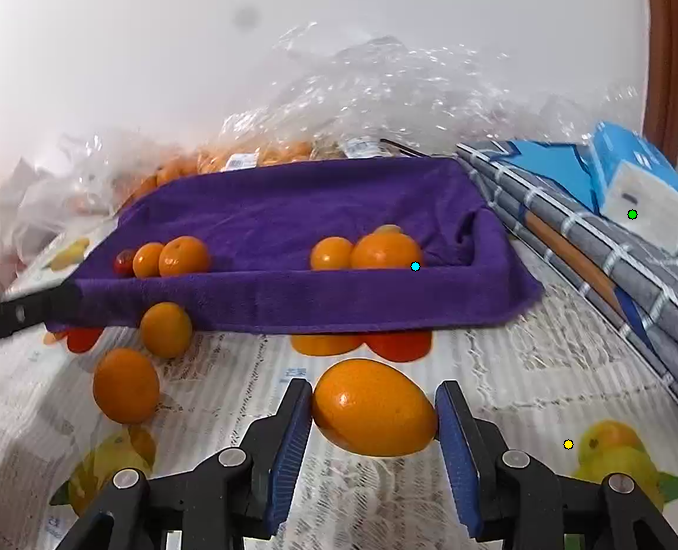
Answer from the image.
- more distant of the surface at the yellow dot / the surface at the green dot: the surface at the green dot
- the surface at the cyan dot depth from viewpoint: 20.7 centimeters
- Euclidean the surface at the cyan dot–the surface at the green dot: 20.2 centimeters
